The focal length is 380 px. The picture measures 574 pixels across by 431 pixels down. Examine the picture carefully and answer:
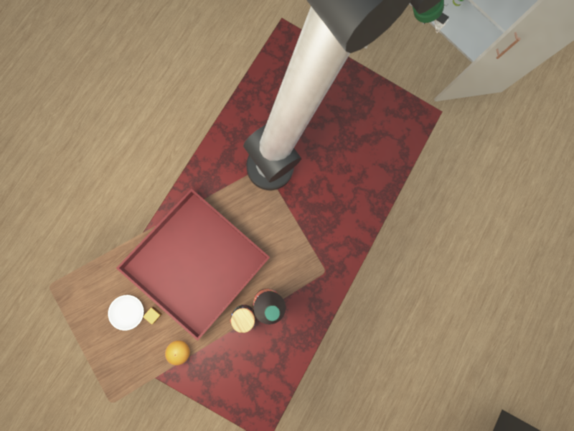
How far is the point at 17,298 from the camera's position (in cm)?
161.0

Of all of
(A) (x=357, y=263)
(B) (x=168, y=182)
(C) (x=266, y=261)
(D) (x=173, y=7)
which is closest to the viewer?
(C) (x=266, y=261)

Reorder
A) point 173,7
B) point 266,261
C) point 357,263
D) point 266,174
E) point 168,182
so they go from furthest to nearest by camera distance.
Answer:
1. point 173,7
2. point 168,182
3. point 357,263
4. point 266,261
5. point 266,174

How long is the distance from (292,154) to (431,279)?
114.2cm

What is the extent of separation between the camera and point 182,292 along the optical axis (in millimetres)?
1073

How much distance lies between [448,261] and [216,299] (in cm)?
119.4

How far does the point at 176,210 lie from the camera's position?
3.548ft

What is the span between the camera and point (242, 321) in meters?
0.984

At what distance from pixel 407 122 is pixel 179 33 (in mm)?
1237

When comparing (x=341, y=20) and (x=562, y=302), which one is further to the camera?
(x=562, y=302)

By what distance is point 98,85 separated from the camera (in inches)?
69.66

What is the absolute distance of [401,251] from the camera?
70.31 inches

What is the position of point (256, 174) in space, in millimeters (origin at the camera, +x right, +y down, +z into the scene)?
(-88, -119, 1107)

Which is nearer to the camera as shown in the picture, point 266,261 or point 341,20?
point 341,20

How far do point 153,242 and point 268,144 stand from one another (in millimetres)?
458

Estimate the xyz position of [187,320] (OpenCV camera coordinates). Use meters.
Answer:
(-0.275, 0.291, 1.064)

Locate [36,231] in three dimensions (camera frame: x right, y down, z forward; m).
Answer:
(-1.078, 0.069, 1.654)

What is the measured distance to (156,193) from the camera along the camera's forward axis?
5.654ft

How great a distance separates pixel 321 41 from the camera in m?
0.538

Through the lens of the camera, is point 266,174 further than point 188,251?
No

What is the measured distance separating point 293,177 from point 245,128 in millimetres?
209

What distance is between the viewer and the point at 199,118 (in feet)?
5.874

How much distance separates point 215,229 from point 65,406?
111.6 cm
